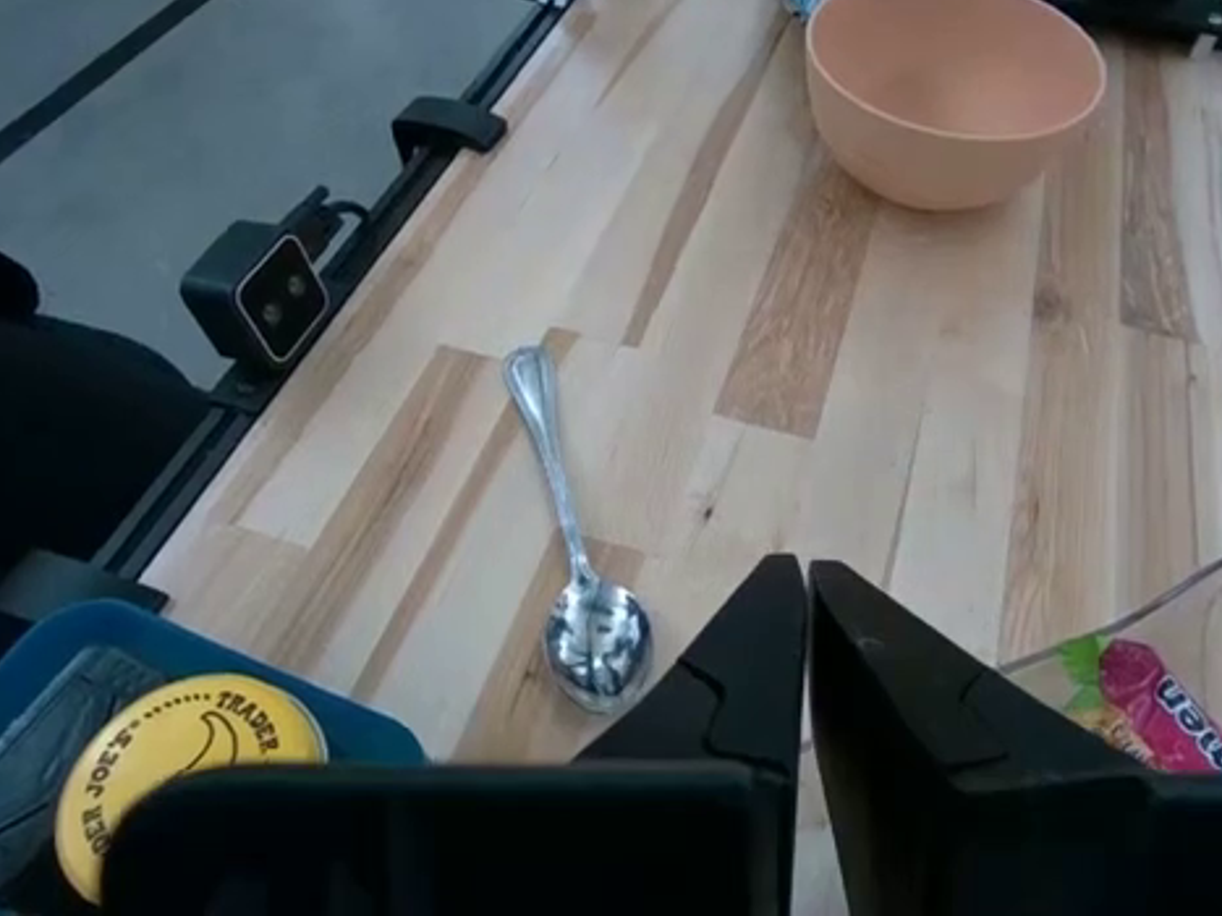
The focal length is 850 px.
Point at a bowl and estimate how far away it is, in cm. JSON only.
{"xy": [956, 74], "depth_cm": 47.6}
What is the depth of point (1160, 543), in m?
0.351
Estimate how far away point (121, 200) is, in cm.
167.8
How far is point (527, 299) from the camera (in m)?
0.411
